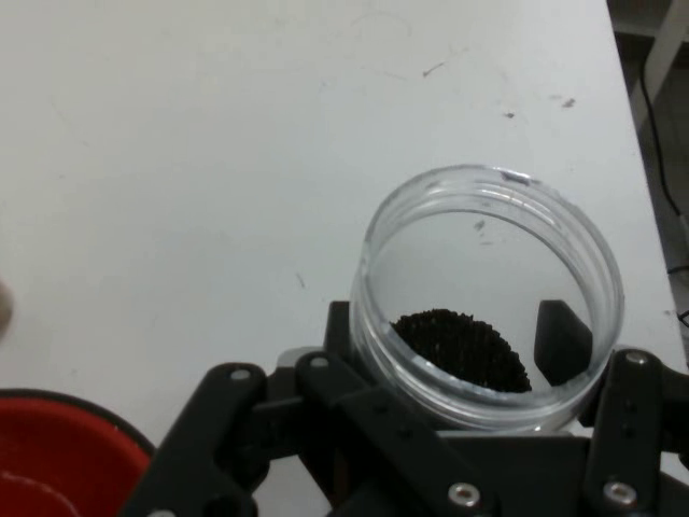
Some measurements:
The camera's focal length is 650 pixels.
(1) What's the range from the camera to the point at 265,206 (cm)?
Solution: Approximately 39.7 centimeters.
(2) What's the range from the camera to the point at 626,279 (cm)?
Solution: Approximately 37.6 centimeters.
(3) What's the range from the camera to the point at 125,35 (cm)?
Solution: Approximately 49.3 centimeters.
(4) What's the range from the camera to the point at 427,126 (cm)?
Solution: Approximately 44.7 centimeters.
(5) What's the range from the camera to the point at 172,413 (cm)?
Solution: Approximately 31.5 centimeters.
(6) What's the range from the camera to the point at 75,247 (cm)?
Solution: Approximately 37.1 centimeters.
